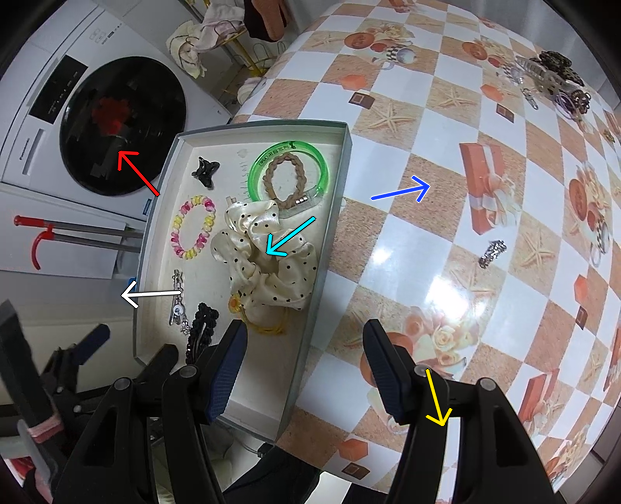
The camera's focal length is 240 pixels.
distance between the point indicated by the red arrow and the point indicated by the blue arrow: 0.861 m
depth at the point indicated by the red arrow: 0.550 m
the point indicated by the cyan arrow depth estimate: 0.184 m
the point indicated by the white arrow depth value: 0.691 m
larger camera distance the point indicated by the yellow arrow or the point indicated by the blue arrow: The point indicated by the blue arrow
